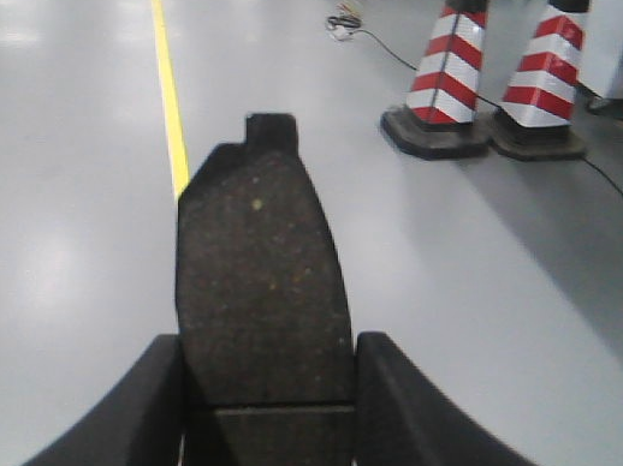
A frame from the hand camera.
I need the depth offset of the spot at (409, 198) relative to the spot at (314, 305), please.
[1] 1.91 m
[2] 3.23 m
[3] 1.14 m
1

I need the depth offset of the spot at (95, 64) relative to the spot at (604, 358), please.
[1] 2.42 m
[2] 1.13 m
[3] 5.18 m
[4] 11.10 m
2

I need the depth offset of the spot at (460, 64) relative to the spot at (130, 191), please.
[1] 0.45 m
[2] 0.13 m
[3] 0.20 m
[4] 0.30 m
4

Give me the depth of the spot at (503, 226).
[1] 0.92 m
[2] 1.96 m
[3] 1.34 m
2

